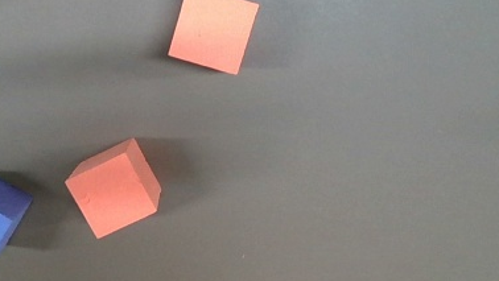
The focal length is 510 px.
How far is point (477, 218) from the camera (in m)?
0.509
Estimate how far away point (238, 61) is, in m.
0.412
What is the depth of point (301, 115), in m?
0.485
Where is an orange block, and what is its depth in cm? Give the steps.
Position in the image: (215, 20)
Endpoints: (178, 19), (247, 39)
Span in pixels = √((247 − 178)² + (39 − 19)²) = 72 px
Physical span ≈ 5.7 cm
Depth = focal length × physical span / span in pixels = 510 × 5.7 / 72 = 40.4 cm
